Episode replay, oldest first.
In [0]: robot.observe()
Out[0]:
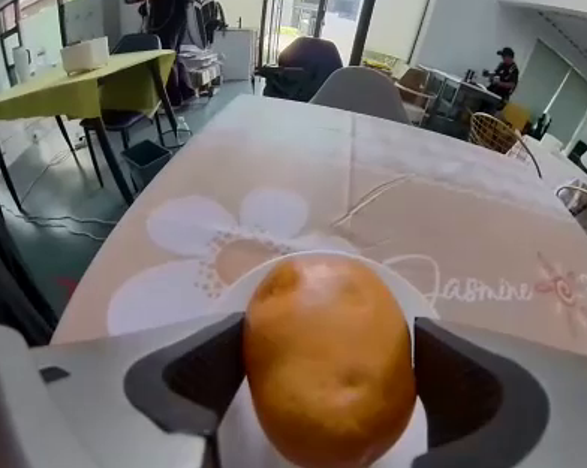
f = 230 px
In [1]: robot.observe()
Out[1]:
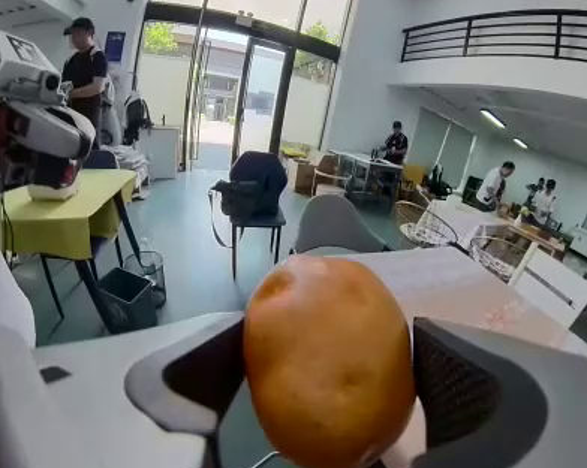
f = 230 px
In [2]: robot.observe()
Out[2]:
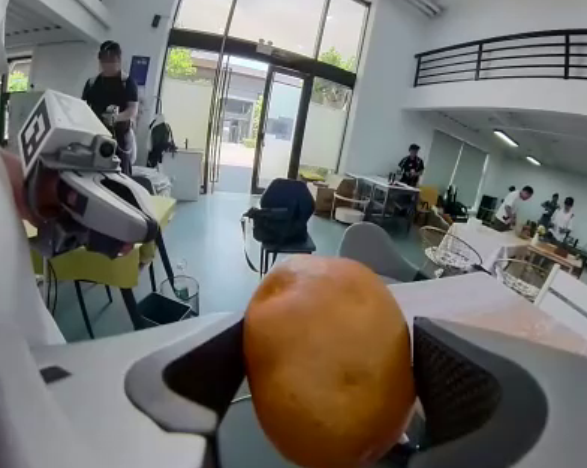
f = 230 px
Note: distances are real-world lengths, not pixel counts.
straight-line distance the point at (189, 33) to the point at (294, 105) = 2182 mm
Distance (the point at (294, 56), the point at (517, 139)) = 5398 mm
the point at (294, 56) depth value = 3293 mm
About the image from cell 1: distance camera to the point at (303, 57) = 3418 mm
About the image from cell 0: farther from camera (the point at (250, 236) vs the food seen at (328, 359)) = the point at (250, 236)
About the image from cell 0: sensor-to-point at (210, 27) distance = 2372 mm
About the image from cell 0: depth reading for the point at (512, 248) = 179 mm
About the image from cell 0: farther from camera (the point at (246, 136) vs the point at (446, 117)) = the point at (446, 117)
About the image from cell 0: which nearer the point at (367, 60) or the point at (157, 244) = the point at (157, 244)
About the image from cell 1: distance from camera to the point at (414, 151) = 4821 mm
